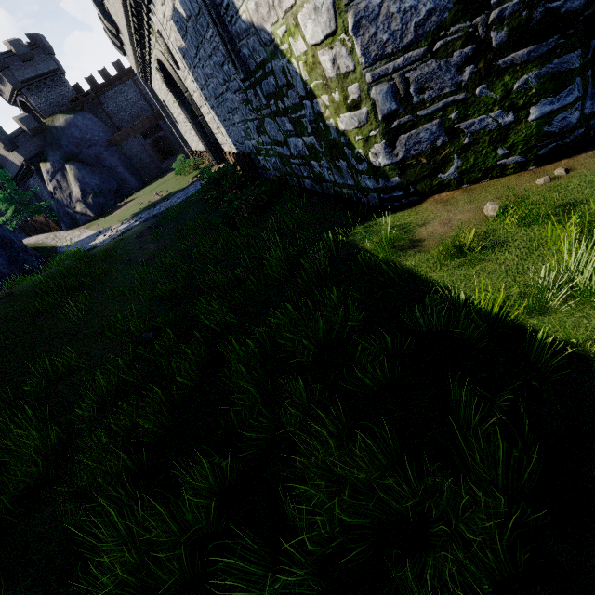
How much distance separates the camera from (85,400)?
5230mm

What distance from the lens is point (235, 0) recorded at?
643 cm

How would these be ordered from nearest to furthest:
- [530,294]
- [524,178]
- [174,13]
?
1. [530,294]
2. [524,178]
3. [174,13]

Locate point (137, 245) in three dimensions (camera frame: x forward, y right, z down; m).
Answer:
(12.66, -6.83, -2.20)

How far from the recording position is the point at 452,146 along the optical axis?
5.22 metres

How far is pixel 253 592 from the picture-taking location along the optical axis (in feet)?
8.23

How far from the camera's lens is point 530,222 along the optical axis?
424 cm

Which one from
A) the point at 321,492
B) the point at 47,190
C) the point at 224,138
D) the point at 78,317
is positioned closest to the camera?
the point at 321,492

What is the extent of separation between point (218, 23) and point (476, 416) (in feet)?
32.9

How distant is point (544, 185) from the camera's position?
4.68m

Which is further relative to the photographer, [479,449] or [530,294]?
[530,294]

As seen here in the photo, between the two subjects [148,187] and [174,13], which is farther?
[148,187]

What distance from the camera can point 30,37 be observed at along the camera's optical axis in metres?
32.8

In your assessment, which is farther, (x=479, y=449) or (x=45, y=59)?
(x=45, y=59)

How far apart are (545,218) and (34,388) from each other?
883cm

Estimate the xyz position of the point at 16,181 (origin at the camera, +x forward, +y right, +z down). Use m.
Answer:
(42.38, -40.06, -16.49)

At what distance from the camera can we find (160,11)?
11.6 metres

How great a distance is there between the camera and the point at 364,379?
3398 mm

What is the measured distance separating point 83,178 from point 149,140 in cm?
893

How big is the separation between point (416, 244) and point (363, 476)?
12.3ft

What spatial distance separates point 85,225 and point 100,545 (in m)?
34.5

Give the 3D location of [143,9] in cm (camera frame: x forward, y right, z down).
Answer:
(1308, -676, -1265)

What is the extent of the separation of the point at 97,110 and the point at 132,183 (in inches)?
495
